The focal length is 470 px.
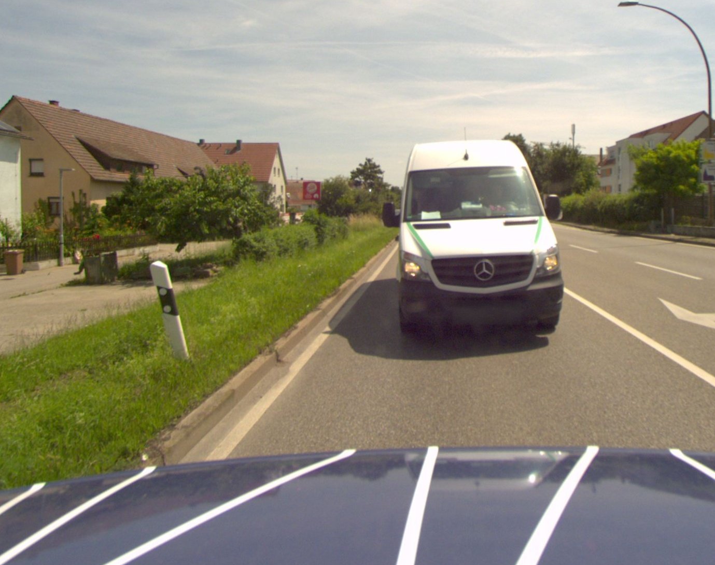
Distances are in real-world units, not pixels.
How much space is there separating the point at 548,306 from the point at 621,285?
479 cm

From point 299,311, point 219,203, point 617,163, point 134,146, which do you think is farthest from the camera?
point 617,163

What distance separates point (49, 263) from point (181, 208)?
988cm

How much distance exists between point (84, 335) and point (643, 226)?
23.3 metres

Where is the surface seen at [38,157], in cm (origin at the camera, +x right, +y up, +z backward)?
(-2211, 915, -3676)

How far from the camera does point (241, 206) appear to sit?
1710 cm

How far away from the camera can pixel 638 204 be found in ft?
74.8

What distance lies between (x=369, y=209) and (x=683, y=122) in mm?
45146

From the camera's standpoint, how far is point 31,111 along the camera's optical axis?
36.1 m

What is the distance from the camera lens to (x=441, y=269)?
4.94 metres

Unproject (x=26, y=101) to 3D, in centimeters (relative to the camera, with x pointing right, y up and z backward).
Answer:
(-2317, 1319, -3658)

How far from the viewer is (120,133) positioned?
44.9m

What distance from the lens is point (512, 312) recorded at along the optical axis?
5087 mm

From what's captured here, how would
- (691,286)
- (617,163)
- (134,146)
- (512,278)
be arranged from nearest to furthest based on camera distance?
(512,278) < (691,286) < (134,146) < (617,163)

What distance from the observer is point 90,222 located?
36924 millimetres

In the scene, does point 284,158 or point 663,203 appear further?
point 284,158

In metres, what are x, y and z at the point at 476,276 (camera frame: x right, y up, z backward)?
(1.35, 0.08, -5.11)

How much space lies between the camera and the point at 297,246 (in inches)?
742

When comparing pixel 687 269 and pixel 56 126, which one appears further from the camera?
pixel 56 126

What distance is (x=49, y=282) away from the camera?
727 inches

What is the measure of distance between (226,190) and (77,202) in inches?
1033

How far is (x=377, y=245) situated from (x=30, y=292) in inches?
427

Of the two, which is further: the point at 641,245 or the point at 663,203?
the point at 663,203
